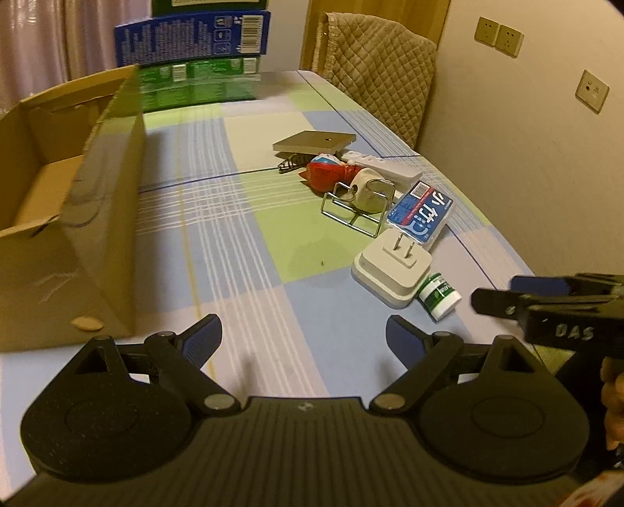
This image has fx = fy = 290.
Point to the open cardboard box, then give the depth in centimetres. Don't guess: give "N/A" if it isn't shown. [70, 203], 11.5 cm
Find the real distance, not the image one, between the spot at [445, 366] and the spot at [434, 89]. roughly 107.6 cm
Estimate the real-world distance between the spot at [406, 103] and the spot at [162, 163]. roughly 78.6 cm
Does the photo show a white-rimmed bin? no
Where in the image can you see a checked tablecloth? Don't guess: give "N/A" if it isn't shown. [241, 218]
